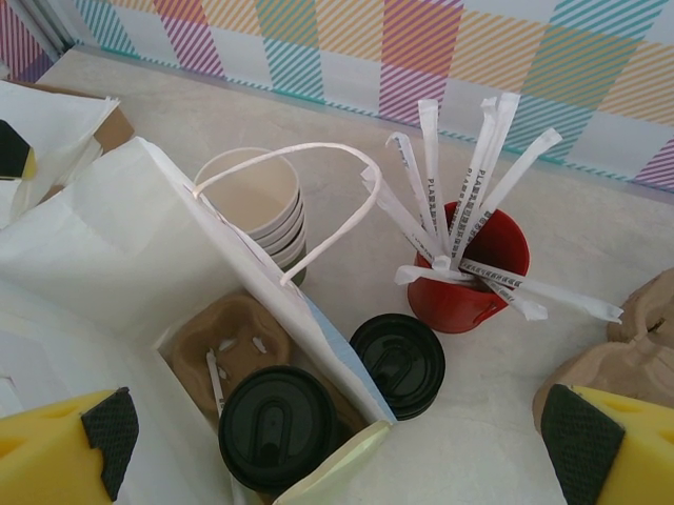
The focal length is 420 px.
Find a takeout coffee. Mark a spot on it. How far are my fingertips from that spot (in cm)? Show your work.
Where the fingertips would meet: at (338, 409), depth ≈ 9.3 cm
Takeout coffee: at (276, 426), depth ≈ 29.7 cm
Ahead = object depth - fingertip depth = 29.7 - 9.3 = 20.4 cm
Right of the fingertips ≈ -4.2 cm
Down from the fingertips ≈ 8.9 cm
Distance = sqrt(ahead^2 + right^2 + down^2) = sqrt(20.4^2 + (-4.2)^2 + 8.9^2) = 22.6 cm
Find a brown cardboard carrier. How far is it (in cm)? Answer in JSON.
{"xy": [225, 331], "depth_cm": 44.4}
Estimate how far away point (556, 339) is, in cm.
43.6
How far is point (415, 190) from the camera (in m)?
0.354
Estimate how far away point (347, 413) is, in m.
0.368
